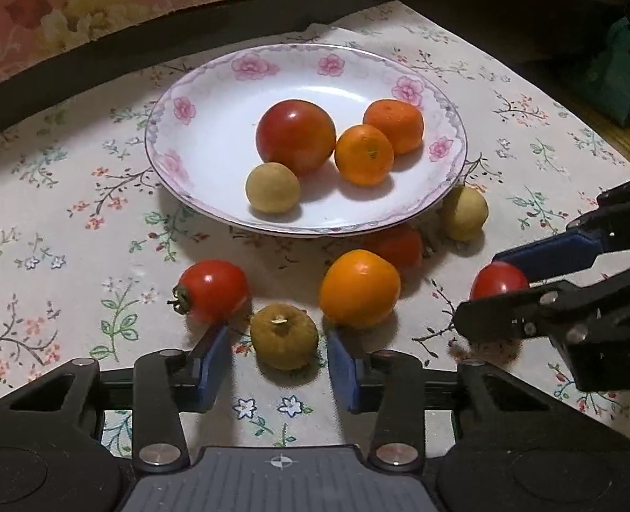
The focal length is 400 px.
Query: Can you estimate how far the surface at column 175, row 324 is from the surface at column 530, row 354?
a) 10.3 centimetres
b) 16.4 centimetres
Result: b
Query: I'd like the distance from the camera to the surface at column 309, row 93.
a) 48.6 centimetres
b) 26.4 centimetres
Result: b
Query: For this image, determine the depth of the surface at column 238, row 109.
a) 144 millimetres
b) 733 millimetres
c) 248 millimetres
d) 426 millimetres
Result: c
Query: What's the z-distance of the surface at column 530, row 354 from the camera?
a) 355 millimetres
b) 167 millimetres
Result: b
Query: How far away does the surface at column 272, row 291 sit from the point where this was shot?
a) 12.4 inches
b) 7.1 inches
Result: b
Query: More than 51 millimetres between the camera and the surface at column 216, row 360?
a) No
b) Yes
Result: b
